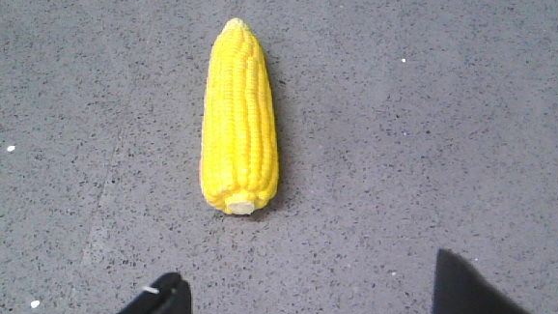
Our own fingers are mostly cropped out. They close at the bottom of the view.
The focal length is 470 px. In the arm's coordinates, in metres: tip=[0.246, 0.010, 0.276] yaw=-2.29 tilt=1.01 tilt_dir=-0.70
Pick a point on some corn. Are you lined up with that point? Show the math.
Corn: at (238, 164)
Where the gripper would land if it went straight down: below the picture
Gap right in the picture ≈ -0.051 m
Gap up in the picture ≈ 0.140 m
Picture right, in the arm's axes = (cos(yaw), sin(yaw)) = (cos(-2.29), sin(-2.29)) = (-0.659, -0.752)
Picture up, in the arm's axes = (-sin(yaw), cos(yaw)) = (0.752, -0.659)
Move = gap right × picture right + gap up × picture up = -0.051 × (-0.659, -0.752) + 0.140 × (0.752, -0.659) = (0.139, -0.054) m
Goal = tip + move = (0.246, 0.010) + (0.139, -0.054) = (0.385, -0.044) m
Distance to move = √(0.139² + (-0.054)²) = 0.149 m
Lined up (within 0.02 m)? 0.149 ≥ 0.02, so no
